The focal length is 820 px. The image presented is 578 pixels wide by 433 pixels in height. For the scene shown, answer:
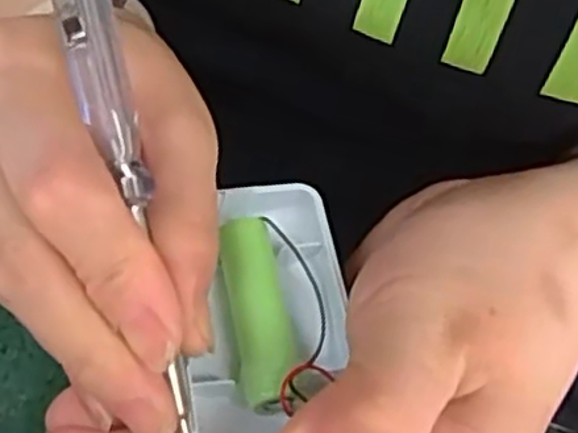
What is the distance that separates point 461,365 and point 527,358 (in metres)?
0.017

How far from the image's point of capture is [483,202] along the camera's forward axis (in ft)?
0.690

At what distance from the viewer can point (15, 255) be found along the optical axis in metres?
0.172

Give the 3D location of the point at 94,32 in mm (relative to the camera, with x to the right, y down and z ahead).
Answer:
(-44, -42, 182)

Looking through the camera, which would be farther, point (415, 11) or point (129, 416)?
point (415, 11)

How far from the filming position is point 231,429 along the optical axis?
0.681 ft

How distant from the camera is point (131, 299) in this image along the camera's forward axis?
17.3 cm

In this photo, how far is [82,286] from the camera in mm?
175

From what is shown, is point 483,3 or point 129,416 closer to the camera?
point 129,416

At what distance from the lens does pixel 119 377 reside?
0.176 m

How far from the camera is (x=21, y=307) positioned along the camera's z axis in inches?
6.86

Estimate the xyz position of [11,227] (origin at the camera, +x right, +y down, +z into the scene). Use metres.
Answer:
(-0.060, 0.002, 0.171)

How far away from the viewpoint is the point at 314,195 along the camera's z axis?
0.749 feet

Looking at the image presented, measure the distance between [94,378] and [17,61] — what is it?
0.241 feet

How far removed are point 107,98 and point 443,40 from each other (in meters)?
0.089

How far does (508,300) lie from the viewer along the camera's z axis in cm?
19.5

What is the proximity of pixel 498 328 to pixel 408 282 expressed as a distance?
2.1 cm

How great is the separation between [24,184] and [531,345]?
118 mm

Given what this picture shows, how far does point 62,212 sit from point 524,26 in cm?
12.1

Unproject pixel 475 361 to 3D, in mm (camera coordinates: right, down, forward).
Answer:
(40, 32, 190)
